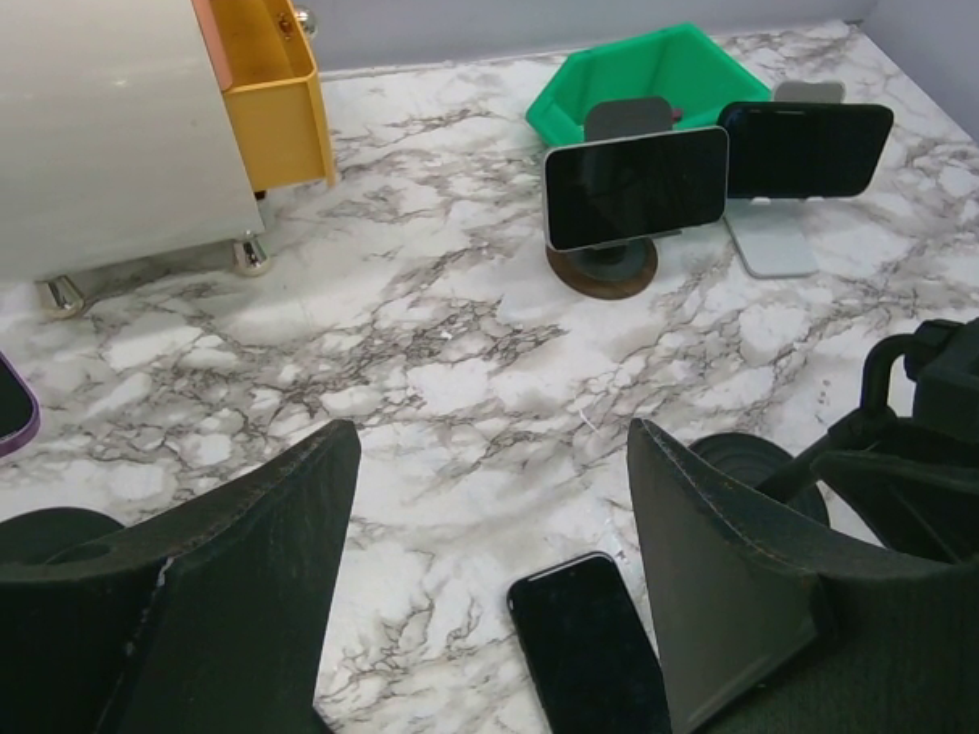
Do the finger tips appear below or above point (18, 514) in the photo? above
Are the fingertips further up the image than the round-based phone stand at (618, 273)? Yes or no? no
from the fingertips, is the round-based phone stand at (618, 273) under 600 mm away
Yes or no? yes
